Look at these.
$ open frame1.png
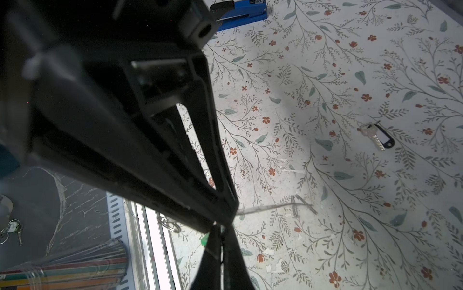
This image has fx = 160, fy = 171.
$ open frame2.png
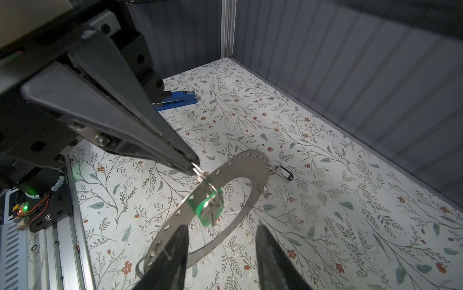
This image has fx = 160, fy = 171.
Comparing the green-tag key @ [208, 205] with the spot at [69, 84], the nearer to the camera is the spot at [69, 84].
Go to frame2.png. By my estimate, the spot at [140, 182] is 403mm from the camera.
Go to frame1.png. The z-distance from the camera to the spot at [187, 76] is 79mm.
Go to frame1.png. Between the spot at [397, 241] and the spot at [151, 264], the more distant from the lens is the spot at [151, 264].
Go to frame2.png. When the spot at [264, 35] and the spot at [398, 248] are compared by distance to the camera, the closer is the spot at [398, 248].
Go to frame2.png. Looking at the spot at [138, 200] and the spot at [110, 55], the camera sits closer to the spot at [110, 55].
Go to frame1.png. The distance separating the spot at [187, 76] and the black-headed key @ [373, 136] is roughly 372mm.
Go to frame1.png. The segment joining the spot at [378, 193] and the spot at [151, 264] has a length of 430mm.
